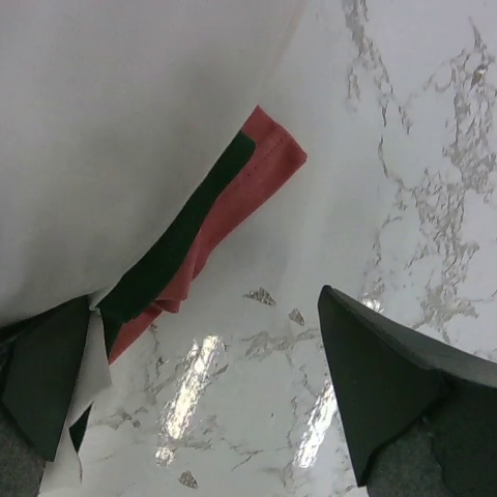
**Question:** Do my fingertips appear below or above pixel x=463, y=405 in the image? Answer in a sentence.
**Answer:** The fingertips appear above pixel x=463, y=405 in the image.

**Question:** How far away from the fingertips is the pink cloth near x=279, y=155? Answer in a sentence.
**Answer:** From the end effector fingertips to the pink cloth near x=279, y=155 it is 7 centimetres.

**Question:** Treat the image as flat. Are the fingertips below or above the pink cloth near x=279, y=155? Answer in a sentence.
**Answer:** The fingertips appear below the pink cloth near x=279, y=155 in the image.

